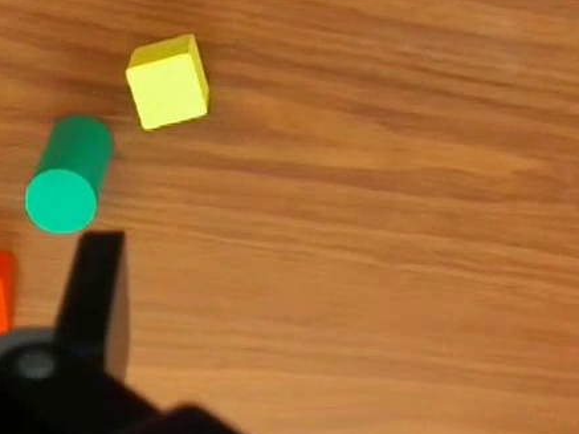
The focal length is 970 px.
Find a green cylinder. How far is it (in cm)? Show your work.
Pixel: (73, 174)
Opposite edges: (37, 166), (102, 183)
Apparent span = √((102 − 37)² + (183 − 166)²) = 67 px
Physical span ≈ 2.7 cm
Distance from the camera = focal length × physical span ÷ apparent span = 970 × 2.7 ÷ 67 = 39.1 cm
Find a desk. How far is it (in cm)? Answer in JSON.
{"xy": [443, 9], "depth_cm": 42.7}
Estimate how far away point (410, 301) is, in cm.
48.6
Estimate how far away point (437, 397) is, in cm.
50.8
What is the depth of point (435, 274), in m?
0.48
